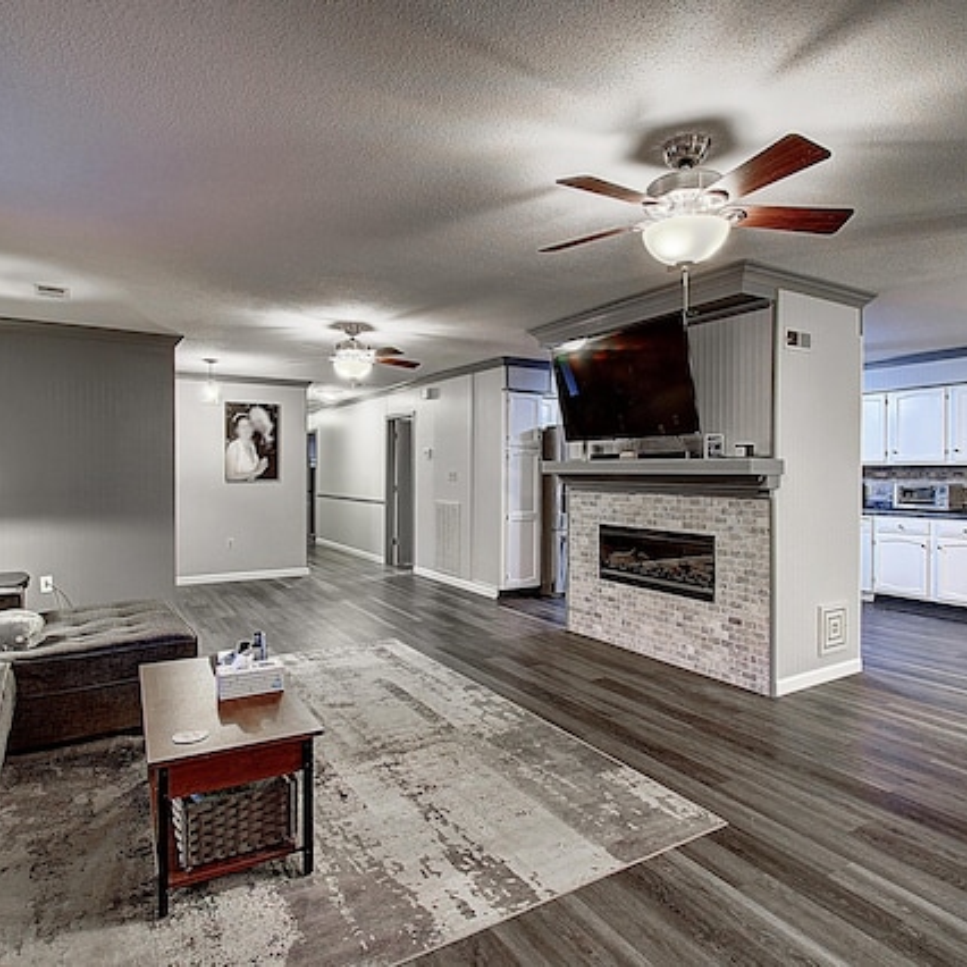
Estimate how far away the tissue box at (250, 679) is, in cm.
254.9
